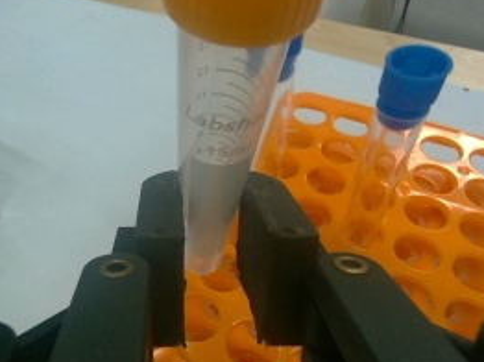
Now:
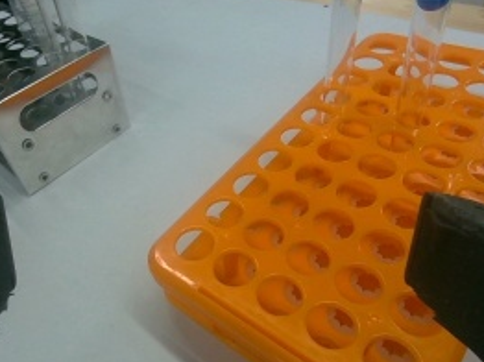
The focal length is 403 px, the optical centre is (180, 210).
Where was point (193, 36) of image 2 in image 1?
[78, 72]
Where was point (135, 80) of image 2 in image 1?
[6, 140]
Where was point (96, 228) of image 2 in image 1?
out of view
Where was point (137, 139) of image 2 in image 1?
[10, 236]
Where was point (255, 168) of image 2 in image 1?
hidden
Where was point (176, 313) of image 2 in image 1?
out of view
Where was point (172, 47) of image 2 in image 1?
[53, 88]
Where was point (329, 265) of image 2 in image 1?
out of view
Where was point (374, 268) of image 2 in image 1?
out of view
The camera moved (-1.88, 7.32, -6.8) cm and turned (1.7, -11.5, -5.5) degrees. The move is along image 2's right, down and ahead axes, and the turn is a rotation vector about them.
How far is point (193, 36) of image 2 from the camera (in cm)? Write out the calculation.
Same point in image 1: (78, 72)
Lens distortion: small
With the camera's turn undone = (78, 72) rotated by (-1.7, 11.5, 5.5) degrees = (174, 84)
Disparity in y = 84 - 36 = 48 px
Pixels from centre = 84 - 210 = -126 px
Depth = (focal length · move down - pixels from centre · move ahead) / disparity = (403 · 7.32 - (-126) · (-6.8)) / 48 = (2949.96 - 856.8) / 48 = 2093.16 / 48 = 43.6 cm
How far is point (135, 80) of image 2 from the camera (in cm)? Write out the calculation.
Same point in image 1: (6, 140)
Lens distortion: small
With the camera's turn undone = (6, 140) rotated by (-1.7, 11.5, 5.5) degrees = (102, 145)
Disparity in y = 145 - 80 = 65 px
Pixels from centre = 145 - 210 = -65 px
Depth = (focal length · move down - pixels from centre · move ahead) / disparity = (403 · 7.32 - (-65) · (-6.8)) / 65 = (2949.96 - 442) / 65 = 2507.96 / 65 = 38.6 cm
